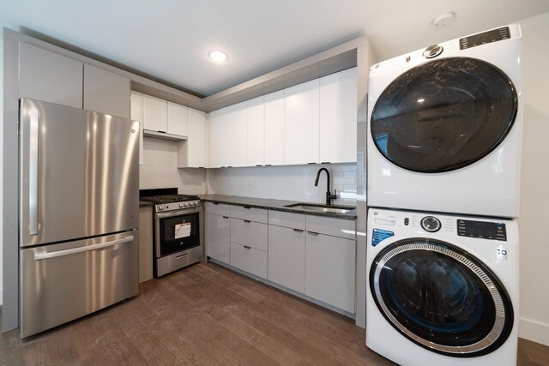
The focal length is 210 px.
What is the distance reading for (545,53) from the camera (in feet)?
5.06

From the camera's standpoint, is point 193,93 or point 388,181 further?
point 193,93

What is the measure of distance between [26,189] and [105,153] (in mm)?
543

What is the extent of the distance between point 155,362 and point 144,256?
1264mm

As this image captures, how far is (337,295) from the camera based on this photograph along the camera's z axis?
1818 millimetres

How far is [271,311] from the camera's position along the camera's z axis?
75.1 inches

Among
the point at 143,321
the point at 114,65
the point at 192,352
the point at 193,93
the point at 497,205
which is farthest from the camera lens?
the point at 193,93

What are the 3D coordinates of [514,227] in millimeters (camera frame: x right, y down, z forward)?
(1172, 218, 1028)

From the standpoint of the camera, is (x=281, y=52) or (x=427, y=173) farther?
(x=281, y=52)

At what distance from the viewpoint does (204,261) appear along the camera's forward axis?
296cm

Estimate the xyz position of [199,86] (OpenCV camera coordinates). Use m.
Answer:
(-0.98, -1.27, 2.75)

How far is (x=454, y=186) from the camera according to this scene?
45.3 inches

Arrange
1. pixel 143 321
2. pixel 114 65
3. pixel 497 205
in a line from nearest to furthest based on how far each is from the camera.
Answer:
pixel 497 205 < pixel 143 321 < pixel 114 65

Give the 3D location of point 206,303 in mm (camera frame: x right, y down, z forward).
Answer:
(-652, 1157, 2012)

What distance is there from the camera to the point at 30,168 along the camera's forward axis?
151 cm

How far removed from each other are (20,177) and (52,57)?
1.00 metres

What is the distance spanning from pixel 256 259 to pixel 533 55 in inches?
115

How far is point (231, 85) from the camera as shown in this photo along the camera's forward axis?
2729 mm

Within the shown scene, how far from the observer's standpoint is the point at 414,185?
1.26 metres

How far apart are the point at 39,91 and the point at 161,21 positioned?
3.65 ft

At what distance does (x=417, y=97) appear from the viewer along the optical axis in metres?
1.25

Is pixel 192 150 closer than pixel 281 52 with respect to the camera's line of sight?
No

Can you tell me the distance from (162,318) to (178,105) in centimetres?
258
